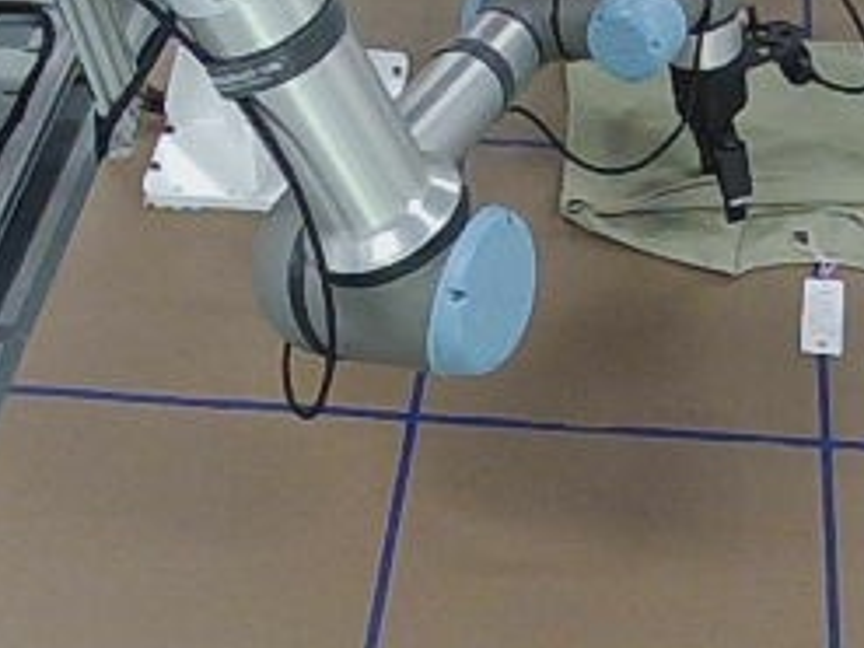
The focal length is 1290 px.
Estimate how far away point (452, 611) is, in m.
1.129
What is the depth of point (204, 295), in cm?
134.4
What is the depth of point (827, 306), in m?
1.337
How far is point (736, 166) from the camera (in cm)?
129.1
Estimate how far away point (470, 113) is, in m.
1.092
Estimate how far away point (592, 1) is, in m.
1.133
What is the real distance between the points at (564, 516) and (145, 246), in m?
0.567
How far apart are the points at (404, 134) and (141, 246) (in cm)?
67.4
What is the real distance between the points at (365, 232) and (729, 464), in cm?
50.2
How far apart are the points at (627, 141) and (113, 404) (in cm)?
62.6
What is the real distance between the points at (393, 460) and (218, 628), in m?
0.225
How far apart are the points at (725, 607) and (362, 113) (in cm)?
55.3
